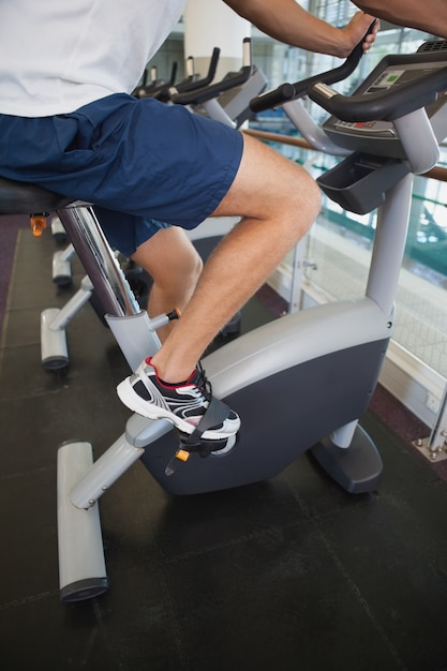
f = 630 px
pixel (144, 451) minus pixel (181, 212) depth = 1.1 feet
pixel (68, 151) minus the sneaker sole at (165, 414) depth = -0.7 feet
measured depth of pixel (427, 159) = 4.2 feet
